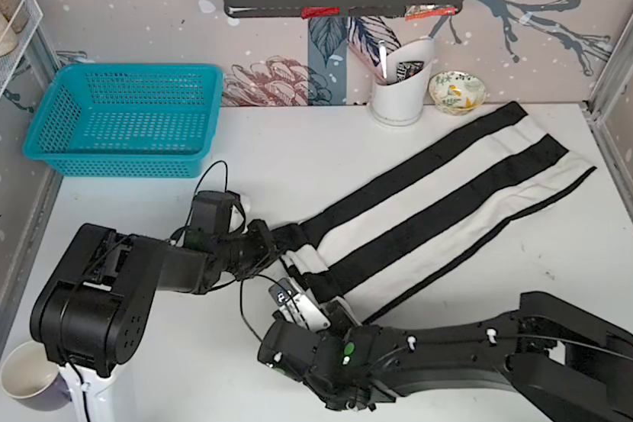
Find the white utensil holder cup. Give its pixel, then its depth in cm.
(397, 100), 115.9 cm
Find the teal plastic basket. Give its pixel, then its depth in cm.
(89, 120), 123.0 cm
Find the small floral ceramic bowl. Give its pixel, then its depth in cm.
(451, 91), 126.0 cm
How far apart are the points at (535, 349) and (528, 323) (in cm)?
2.8
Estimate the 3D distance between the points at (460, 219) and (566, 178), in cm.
23.5
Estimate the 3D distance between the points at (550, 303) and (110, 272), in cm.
43.9
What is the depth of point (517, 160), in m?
1.112
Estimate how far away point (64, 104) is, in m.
1.175
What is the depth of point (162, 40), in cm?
115.7
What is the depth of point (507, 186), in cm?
106.5
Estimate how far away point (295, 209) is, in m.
1.067
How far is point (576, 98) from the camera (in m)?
1.252
